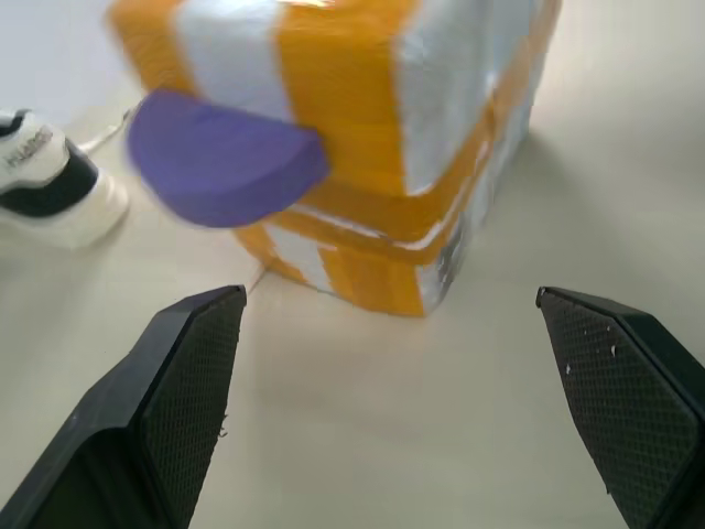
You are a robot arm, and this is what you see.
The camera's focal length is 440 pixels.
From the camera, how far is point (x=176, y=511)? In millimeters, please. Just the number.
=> 64
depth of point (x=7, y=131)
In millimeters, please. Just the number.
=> 345
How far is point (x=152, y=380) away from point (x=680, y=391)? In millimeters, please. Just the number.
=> 74
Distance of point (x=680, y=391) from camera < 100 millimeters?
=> Yes
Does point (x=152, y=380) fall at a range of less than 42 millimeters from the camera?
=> No
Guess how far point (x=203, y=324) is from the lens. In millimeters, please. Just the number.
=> 77
